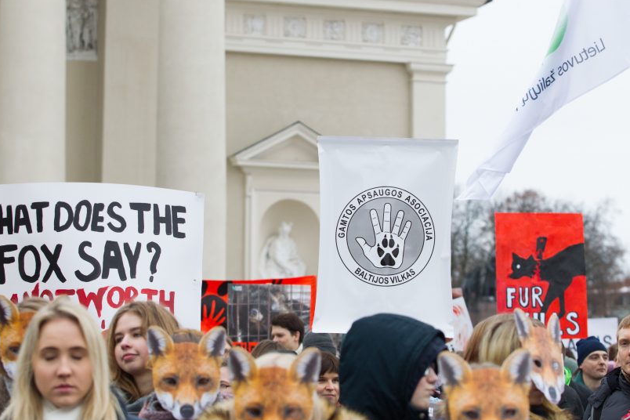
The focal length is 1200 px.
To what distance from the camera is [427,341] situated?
4451 mm

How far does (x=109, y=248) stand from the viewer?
7699 mm

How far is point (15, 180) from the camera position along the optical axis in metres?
17.1

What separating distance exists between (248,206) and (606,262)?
1785 inches

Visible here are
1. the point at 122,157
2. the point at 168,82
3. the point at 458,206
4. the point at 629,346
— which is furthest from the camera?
the point at 458,206

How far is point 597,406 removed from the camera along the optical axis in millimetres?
7430

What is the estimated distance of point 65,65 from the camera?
2025 centimetres

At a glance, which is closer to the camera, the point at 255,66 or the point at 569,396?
the point at 569,396

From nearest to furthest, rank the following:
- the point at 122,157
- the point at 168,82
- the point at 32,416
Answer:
the point at 32,416 < the point at 168,82 < the point at 122,157

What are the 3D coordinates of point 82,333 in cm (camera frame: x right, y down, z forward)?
(-82, 44, 426)

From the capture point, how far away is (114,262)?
7742mm

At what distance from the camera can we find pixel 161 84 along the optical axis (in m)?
17.3

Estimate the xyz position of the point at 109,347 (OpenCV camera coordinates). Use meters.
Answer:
(-1.00, 0.67, 5.83)

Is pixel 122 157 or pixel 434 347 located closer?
pixel 434 347

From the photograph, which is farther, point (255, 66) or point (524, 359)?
point (255, 66)

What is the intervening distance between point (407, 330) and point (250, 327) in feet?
33.5

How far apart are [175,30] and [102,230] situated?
997 centimetres

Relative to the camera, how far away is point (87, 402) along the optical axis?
166 inches

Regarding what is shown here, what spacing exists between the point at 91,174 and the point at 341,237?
15.1 metres

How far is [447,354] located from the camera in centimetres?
430

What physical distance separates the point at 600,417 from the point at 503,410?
3225 mm

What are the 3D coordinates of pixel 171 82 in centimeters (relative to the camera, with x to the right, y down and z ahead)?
(-205, -182, 1717)

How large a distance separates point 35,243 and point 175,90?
9.73 metres
